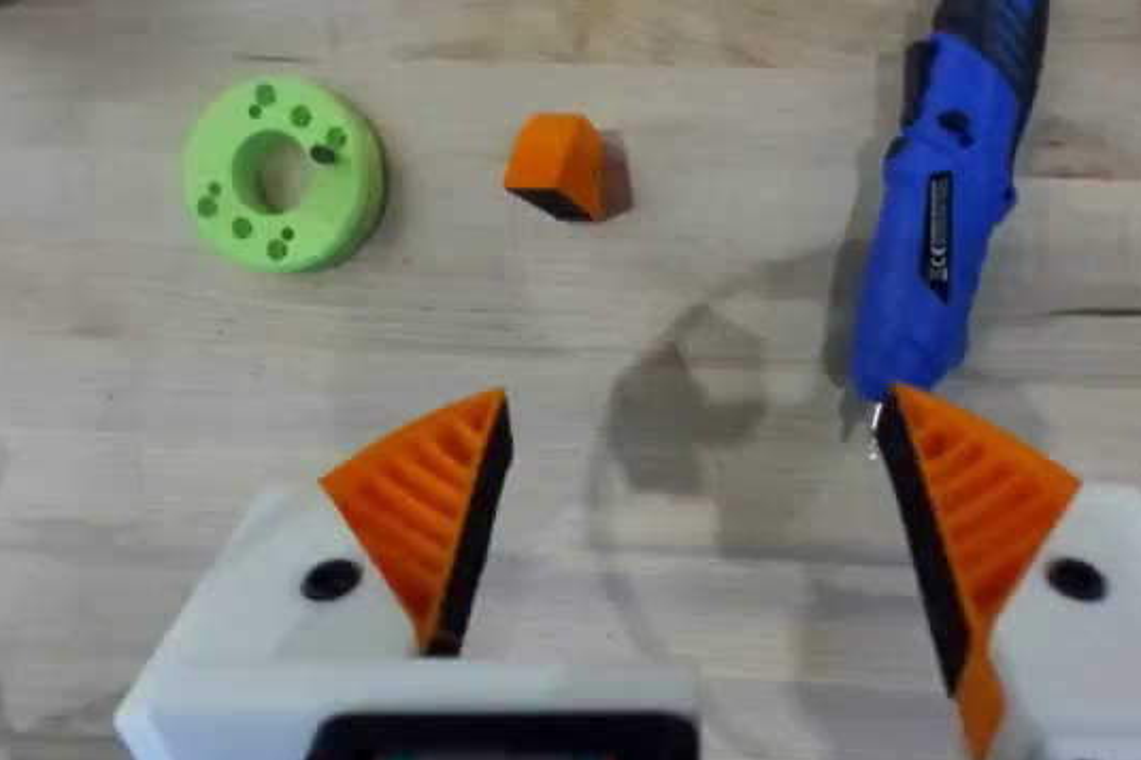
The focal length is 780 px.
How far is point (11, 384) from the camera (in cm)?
39.0
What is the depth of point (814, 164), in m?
0.351
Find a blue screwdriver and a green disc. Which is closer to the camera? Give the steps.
Blue screwdriver: pixel (976, 64), depth ≈ 30.7 cm
Green disc: pixel (275, 109), depth ≈ 34.9 cm
Comparison: 30.7 < 34.9
Closer to the camera: blue screwdriver
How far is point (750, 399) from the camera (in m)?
0.360
